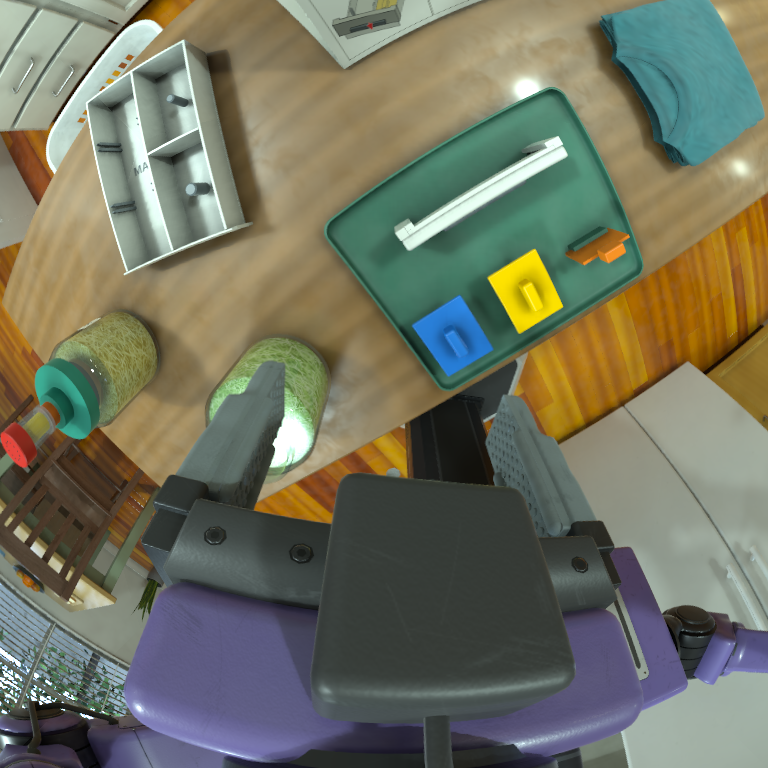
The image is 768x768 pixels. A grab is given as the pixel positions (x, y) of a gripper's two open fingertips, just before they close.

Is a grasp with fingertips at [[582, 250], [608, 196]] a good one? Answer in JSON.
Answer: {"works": false, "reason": "slips"}

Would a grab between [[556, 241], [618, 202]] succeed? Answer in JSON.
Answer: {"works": false, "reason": "misses"}

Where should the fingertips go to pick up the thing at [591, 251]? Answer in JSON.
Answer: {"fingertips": [[567, 265], [629, 229]]}

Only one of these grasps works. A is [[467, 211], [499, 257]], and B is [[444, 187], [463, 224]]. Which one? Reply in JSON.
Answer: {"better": "B", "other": "finger_hits_object"}

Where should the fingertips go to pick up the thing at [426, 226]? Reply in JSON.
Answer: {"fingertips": [[468, 174], [490, 208]]}

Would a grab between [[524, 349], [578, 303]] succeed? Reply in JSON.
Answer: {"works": false, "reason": "misses"}

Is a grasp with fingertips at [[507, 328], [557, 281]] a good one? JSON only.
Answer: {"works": true}

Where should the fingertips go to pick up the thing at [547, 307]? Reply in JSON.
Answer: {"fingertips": [[492, 309], [554, 271]]}

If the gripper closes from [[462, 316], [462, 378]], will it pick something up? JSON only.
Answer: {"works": false, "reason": "slips"}

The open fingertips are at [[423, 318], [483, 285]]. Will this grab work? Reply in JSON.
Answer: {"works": false, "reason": "finger_hits_object"}

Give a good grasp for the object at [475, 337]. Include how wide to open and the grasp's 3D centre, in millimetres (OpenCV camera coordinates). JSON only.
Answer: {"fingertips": [[421, 352], [484, 312]], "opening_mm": 80, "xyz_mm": [72, -54, 374]}

